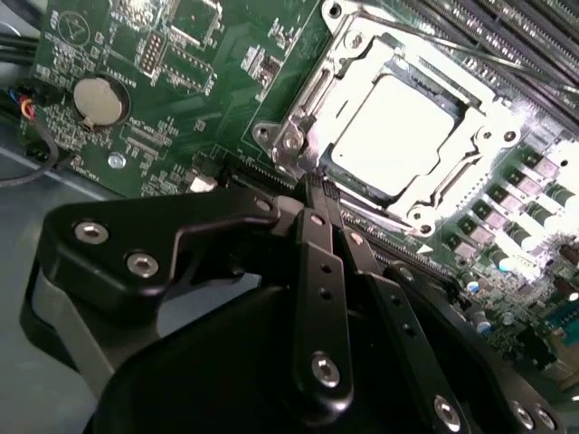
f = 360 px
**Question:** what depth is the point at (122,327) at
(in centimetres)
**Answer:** 6.9 centimetres

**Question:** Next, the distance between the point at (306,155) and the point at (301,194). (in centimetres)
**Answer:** 1.9 centimetres

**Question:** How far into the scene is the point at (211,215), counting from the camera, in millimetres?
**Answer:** 96 millimetres

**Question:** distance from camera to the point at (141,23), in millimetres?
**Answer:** 139 millimetres

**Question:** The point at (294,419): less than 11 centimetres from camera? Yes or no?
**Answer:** yes

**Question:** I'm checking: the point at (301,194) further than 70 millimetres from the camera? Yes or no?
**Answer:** yes

